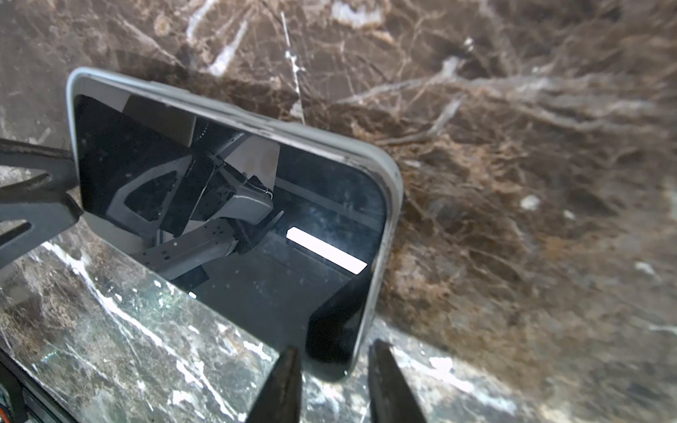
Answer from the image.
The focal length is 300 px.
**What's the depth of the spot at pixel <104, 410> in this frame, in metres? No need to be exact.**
Estimated at 0.24 metres.

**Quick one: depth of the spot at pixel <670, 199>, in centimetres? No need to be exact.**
Somewhere near 7 centimetres.

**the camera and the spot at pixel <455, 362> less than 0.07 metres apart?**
No

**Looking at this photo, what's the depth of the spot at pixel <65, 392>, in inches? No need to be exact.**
About 10 inches from the camera.

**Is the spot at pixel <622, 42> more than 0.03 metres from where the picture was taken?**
Yes

